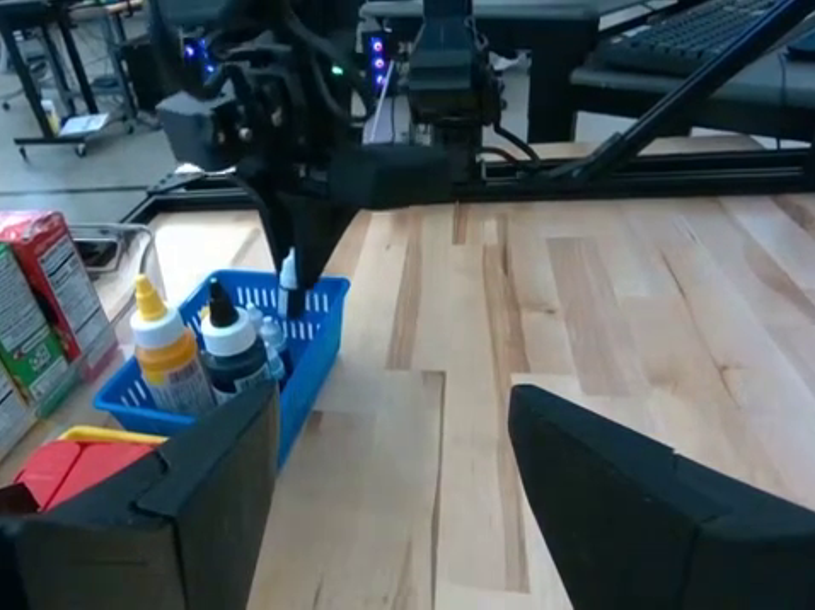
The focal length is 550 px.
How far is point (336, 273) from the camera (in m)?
0.514
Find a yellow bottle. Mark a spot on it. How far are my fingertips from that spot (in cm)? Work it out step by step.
Where the fingertips would meet: at (397, 405), depth ≈ 11.0 cm
Yellow bottle: at (173, 370), depth ≈ 31.2 cm
Ahead = object depth - fingertip depth = 31.2 - 11.0 = 20.2 cm
Right of the fingertips ≈ -10.8 cm
Down from the fingertips ≈ 1.6 cm
Total distance = sqrt(ahead^2 + right^2 + down^2) = sqrt(20.2^2 + (-10.8)^2 + 1.6^2) = 23.0 cm
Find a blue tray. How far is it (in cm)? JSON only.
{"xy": [123, 397], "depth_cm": 33.0}
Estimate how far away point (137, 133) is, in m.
3.981
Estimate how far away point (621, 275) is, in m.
0.461
